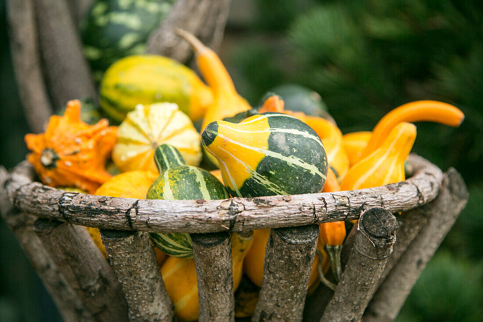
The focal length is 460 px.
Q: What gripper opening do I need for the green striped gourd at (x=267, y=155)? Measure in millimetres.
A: 58 millimetres.
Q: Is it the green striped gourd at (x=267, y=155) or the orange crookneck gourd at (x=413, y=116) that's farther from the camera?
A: The orange crookneck gourd.
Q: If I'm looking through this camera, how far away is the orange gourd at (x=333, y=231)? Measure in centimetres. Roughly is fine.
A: 34 centimetres.
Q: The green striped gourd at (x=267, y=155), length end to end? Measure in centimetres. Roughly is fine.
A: 9 centimetres.
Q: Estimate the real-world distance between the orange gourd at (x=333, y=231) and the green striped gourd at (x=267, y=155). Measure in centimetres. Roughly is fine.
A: 8 centimetres.
